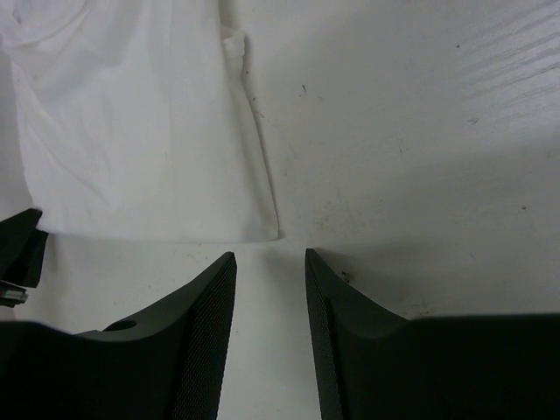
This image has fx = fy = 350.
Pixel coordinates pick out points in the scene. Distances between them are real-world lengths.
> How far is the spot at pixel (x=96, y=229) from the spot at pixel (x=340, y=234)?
about 0.249 m
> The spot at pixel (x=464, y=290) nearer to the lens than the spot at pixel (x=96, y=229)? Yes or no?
yes
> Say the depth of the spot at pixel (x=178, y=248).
about 0.221 m
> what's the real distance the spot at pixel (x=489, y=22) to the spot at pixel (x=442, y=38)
about 0.012 m
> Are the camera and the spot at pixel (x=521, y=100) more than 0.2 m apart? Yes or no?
no
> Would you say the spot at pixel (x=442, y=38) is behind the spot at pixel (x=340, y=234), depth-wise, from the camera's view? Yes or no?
no
